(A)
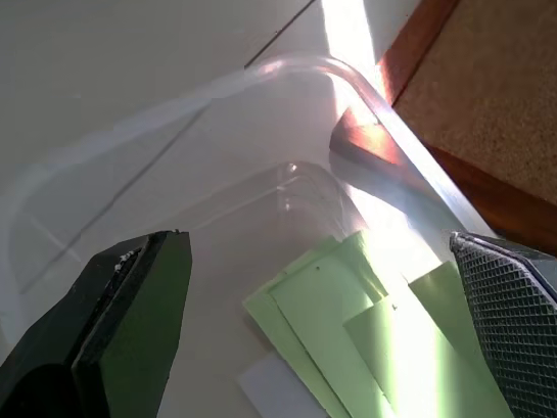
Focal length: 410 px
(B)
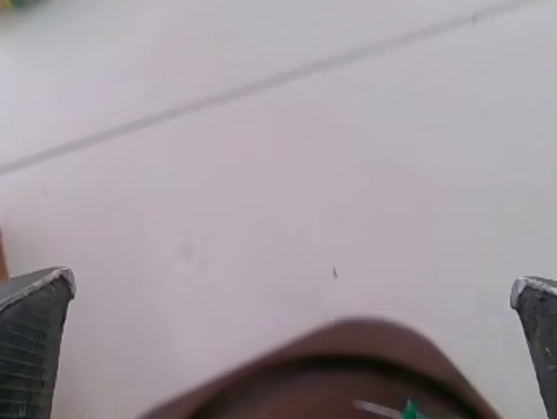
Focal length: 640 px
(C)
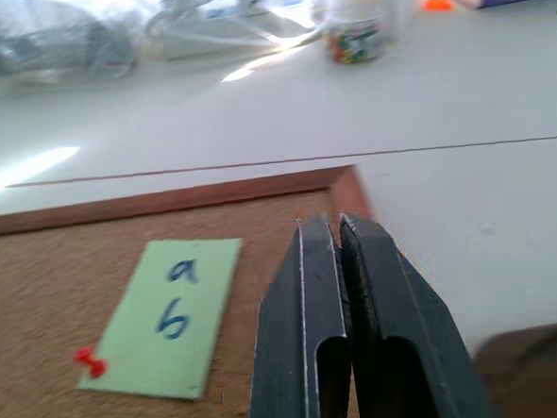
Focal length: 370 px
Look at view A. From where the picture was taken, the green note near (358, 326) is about 16 centimetres away.
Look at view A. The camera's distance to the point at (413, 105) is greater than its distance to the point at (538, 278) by 13 centimetres.
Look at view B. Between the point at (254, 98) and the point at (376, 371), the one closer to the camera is the point at (376, 371).
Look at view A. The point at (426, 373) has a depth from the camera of 15 centimetres.
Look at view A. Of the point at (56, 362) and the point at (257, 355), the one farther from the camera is the point at (257, 355).
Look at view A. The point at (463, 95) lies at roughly 20 centimetres from the camera.
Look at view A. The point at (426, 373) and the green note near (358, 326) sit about 3 centimetres from each other.
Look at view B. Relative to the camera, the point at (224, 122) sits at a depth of 27 centimetres.
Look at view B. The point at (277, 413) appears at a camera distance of 16 centimetres.
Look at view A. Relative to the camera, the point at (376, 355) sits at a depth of 16 centimetres.
